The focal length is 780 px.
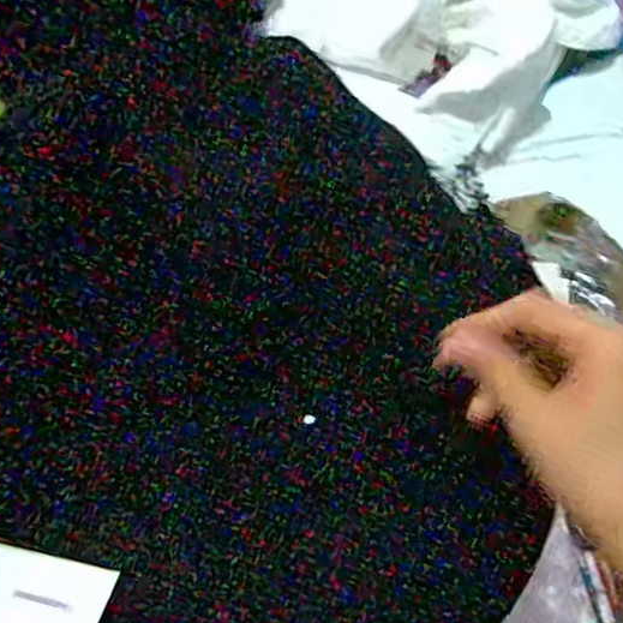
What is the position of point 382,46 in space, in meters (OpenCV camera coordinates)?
(0.072, -0.268, 0.798)

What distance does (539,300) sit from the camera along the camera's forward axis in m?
0.340

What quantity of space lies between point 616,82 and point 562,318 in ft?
1.985

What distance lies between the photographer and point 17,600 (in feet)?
1.157

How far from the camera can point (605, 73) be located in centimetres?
84.1

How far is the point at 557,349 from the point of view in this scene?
332 mm

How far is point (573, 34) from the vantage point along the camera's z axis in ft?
2.603

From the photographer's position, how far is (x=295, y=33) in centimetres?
81.3

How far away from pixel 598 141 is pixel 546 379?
1.859 feet

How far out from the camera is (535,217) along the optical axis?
0.690m

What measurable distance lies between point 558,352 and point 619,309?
15.29 inches

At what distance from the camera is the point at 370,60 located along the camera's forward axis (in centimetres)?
80.3

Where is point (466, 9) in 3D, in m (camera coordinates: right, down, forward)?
(0.154, -0.300, 0.784)

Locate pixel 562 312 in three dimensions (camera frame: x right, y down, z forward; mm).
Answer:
(108, 1, 334)

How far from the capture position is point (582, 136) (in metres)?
0.819
